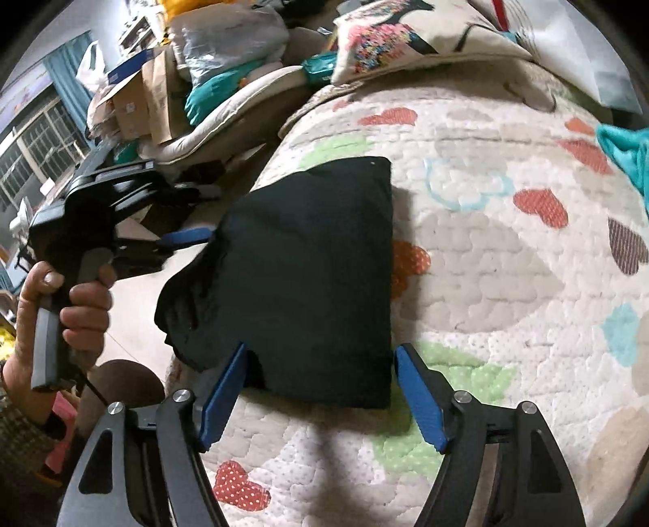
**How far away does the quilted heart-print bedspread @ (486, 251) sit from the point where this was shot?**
~0.163 m

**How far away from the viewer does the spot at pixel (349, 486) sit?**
~0.103 m

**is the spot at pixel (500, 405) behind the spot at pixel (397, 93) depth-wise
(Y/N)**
N

